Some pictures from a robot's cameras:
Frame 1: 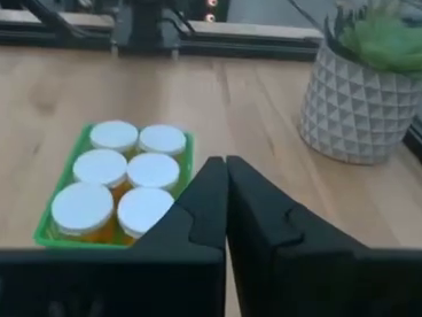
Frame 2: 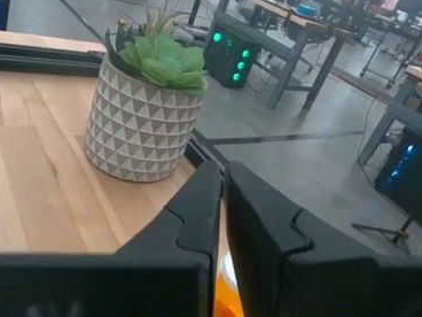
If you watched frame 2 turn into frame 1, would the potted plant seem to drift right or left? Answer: right
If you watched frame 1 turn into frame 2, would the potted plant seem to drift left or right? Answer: left
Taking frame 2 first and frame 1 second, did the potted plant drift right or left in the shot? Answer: right
